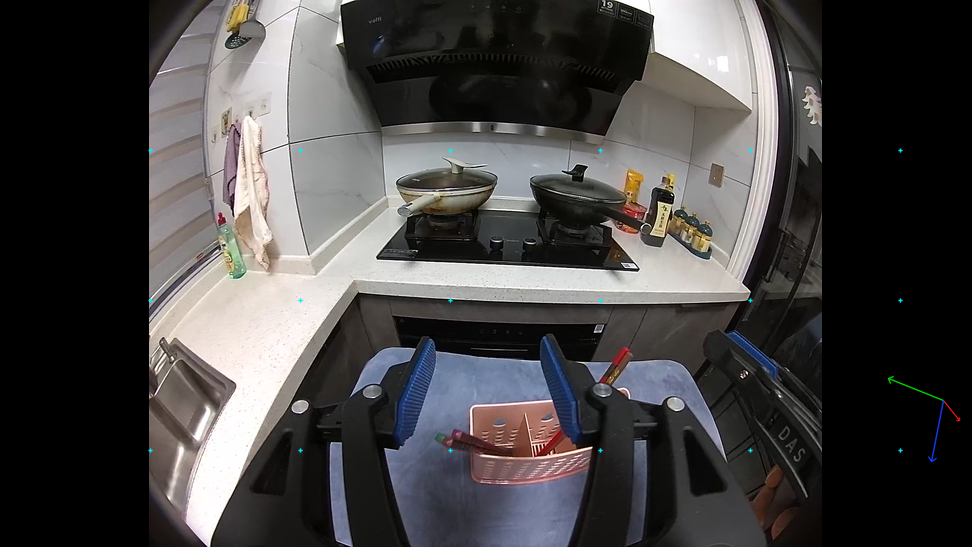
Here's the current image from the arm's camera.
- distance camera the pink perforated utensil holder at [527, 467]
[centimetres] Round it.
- Close to 22 cm.
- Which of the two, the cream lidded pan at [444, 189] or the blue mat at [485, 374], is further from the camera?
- The cream lidded pan is deeper.
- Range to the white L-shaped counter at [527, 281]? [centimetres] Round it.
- 61 cm.
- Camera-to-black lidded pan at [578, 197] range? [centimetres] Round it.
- Looks like 66 cm.
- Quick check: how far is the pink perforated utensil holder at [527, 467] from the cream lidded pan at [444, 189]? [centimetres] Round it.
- Somewhere around 64 cm.
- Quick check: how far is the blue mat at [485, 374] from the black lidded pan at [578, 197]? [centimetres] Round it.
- Approximately 51 cm.
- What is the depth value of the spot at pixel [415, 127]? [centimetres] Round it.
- That's 86 cm.
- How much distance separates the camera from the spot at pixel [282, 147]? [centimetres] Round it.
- It's roughly 42 cm from the lens.
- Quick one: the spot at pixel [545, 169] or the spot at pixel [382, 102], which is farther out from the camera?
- the spot at pixel [545, 169]
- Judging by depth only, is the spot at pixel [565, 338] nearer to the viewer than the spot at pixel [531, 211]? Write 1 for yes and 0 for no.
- 1
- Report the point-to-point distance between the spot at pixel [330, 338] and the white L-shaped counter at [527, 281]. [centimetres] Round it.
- My estimate is 48 cm.
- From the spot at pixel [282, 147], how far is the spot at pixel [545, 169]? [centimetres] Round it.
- roughly 95 cm
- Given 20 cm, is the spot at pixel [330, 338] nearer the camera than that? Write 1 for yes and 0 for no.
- 0
